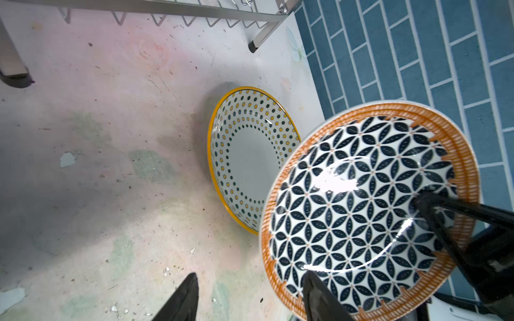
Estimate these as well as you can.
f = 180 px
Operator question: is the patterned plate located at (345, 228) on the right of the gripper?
yes
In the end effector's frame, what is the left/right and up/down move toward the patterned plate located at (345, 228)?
10.5 cm to the right / 5.6 cm down
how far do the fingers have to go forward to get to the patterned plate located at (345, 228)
9.1 cm
